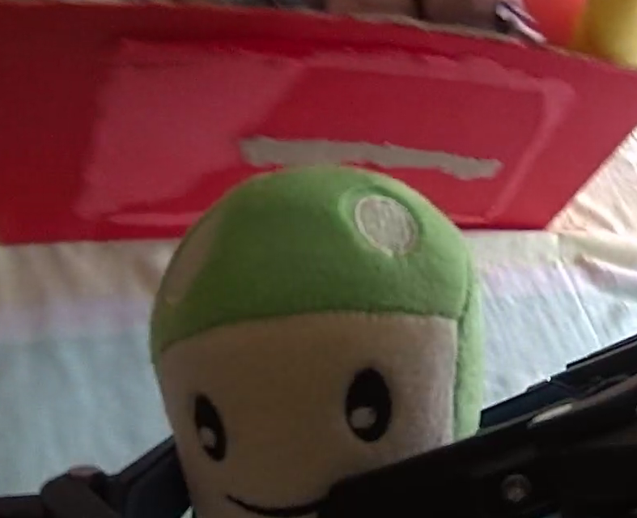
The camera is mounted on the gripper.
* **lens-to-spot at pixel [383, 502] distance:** 9.2 cm
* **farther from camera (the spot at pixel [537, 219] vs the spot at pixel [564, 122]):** the spot at pixel [537, 219]
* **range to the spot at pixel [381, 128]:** 23.2 cm
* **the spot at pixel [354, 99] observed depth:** 21.6 cm
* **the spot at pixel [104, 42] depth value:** 17.4 cm
